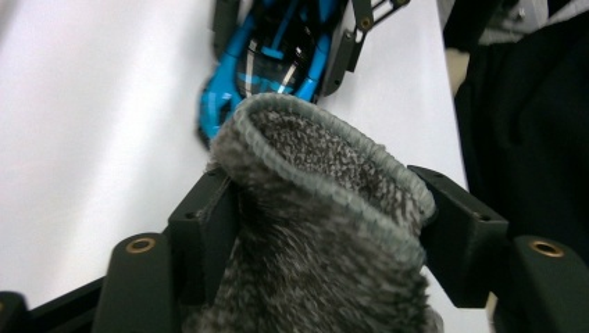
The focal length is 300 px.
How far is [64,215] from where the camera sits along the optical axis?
0.551 feet

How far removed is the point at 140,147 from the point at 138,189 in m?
0.027

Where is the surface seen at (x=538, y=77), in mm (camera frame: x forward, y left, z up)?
(302, -247, 91)

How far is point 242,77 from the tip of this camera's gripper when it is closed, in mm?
104

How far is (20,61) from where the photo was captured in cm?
20.2

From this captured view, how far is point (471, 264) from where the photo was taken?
0.235 ft

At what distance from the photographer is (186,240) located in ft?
0.223

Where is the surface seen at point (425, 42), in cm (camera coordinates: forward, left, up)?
(23.8, -10.4, 9.9)

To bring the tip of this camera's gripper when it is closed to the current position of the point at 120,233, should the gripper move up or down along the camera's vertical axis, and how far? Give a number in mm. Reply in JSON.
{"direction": "down", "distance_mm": 30}

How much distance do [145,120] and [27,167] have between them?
0.071 m

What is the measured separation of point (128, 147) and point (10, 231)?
7.3 centimetres

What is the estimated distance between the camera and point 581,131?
0.819 feet

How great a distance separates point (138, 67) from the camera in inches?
8.20

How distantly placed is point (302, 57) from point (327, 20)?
0.029 metres

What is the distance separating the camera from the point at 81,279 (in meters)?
0.157

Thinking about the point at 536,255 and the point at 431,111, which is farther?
the point at 431,111

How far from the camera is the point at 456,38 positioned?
0.462 metres

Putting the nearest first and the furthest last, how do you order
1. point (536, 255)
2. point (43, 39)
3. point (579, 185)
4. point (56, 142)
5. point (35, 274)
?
point (536, 255), point (35, 274), point (56, 142), point (43, 39), point (579, 185)

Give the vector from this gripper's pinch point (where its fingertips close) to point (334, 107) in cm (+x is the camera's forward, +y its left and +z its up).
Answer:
(9.4, -1.8, 4.8)

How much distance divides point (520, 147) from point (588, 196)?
5.8 centimetres

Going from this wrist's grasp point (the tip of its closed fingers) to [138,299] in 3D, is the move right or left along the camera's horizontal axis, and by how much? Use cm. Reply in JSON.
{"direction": "left", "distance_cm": 3.6}

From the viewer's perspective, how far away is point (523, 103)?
28.8 centimetres

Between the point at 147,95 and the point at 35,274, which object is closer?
the point at 35,274

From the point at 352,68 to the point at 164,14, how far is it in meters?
0.151

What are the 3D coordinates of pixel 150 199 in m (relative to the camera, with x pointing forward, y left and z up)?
(0.175, 0.084, -0.019)

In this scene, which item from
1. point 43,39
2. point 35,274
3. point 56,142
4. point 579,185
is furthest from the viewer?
point 579,185

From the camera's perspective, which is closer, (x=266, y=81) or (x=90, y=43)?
(x=266, y=81)
